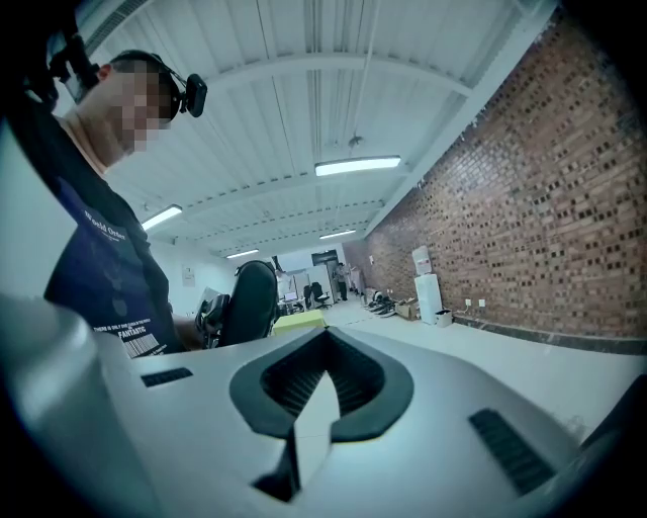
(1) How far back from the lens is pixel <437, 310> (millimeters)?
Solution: 2210 millimeters
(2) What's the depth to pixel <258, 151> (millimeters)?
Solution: 1738 millimeters
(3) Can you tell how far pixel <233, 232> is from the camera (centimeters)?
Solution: 385.8 centimeters
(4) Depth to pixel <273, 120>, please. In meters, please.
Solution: 1.370 meters
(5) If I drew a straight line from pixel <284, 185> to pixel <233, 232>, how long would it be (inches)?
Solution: 97.0 inches
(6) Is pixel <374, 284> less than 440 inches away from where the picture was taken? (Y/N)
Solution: Y
